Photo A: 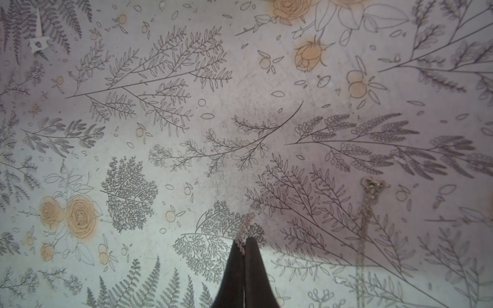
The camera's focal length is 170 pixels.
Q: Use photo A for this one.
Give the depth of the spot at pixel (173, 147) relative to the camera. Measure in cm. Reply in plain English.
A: Depth: 13.3 cm.
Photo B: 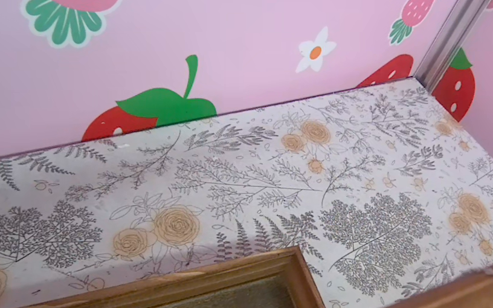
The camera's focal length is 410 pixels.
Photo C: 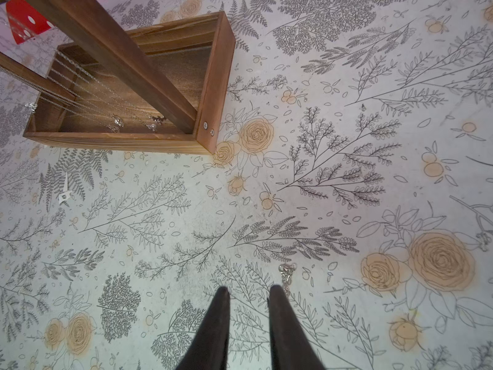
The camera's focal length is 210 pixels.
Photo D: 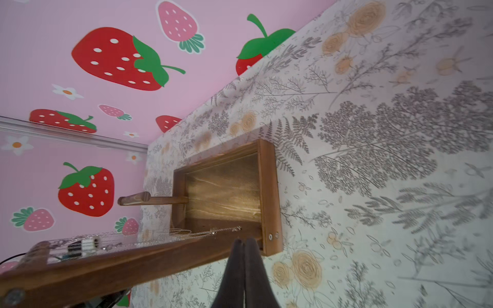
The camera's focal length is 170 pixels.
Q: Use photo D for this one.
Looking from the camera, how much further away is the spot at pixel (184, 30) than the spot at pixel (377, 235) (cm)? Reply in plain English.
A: Around 14.4 cm deeper.
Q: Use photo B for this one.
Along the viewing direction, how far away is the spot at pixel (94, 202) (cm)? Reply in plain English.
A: I'd say 36.8 cm.
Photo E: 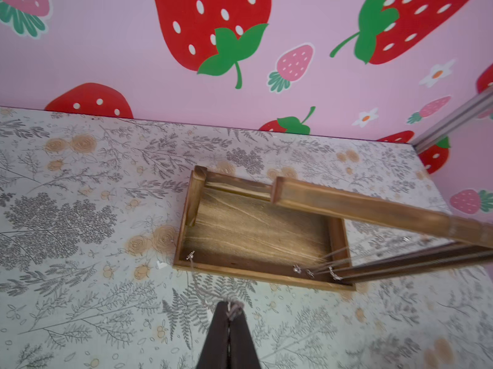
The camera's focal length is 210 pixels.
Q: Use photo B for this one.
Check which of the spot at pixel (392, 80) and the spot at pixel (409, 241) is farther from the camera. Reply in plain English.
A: The spot at pixel (392, 80) is the farther one.
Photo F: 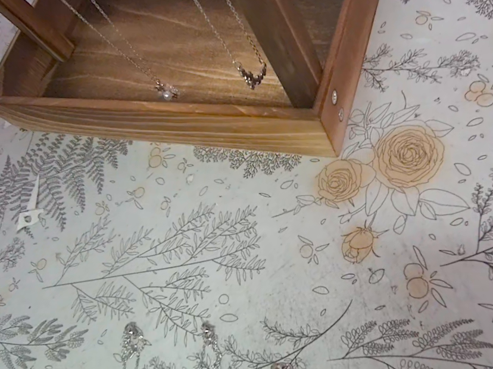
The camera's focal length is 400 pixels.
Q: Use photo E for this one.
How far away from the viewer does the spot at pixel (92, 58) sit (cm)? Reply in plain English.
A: Close to 32.3 cm.
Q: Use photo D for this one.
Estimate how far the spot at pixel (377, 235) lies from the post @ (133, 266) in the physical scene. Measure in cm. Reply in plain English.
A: Approximately 22.5 cm.
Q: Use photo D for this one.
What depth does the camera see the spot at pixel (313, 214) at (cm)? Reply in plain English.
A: 22.1 cm from the camera.
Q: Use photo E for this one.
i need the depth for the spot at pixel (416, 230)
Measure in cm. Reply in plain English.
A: It's 14.7 cm away.
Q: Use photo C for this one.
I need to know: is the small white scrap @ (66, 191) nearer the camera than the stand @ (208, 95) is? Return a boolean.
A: False
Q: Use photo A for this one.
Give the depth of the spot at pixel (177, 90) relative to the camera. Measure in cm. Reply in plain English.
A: Looks like 13.1 cm.
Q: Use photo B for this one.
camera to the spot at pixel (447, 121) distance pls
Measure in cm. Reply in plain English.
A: About 56.1 cm from the camera.
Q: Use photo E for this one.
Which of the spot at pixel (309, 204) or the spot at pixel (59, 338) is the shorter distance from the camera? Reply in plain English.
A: The spot at pixel (309, 204) is closest.
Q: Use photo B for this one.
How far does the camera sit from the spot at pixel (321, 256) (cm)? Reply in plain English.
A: The depth is 37.1 cm.
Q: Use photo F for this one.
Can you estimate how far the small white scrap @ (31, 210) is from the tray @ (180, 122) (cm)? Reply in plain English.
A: It comes to 14.6 cm.
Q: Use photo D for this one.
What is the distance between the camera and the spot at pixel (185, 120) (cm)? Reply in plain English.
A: I'd estimate 54.9 cm.
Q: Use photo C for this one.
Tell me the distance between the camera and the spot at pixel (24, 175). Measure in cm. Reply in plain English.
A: 29.3 cm or so.
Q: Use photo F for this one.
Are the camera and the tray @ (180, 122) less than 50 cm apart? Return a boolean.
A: True
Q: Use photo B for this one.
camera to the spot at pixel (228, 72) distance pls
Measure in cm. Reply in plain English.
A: Looks like 45.9 cm.
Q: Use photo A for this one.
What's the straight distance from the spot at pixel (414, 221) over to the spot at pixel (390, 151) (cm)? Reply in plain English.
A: approx 4.1 cm
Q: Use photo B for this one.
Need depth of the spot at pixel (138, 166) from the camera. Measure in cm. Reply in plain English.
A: 40.0 cm, roughly.
